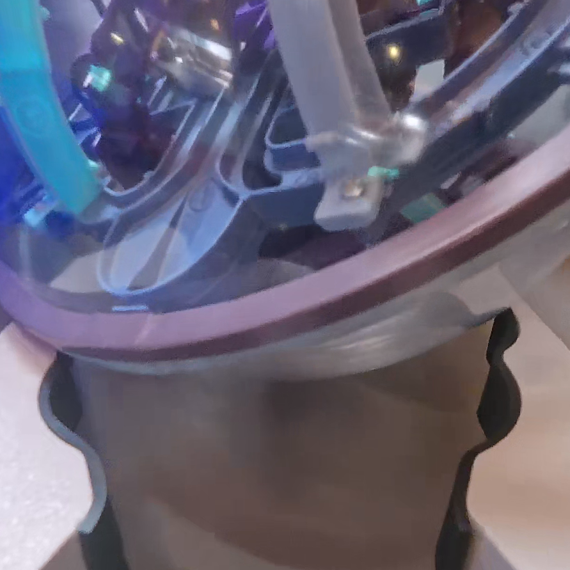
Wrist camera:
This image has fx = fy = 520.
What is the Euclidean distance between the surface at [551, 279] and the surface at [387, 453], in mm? about 122 mm
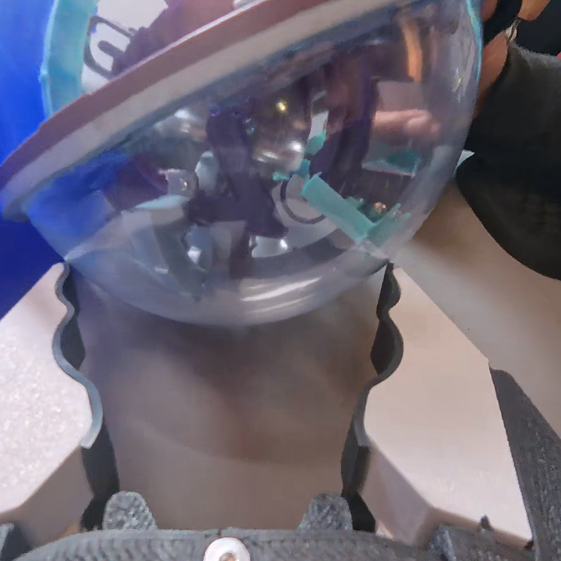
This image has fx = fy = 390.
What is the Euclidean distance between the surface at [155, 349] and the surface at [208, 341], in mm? about 25 mm
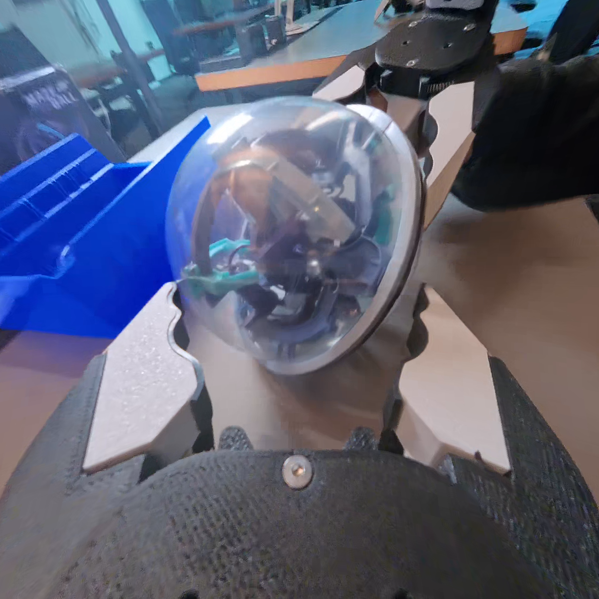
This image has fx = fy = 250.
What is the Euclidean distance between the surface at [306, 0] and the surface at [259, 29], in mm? about 4607 mm
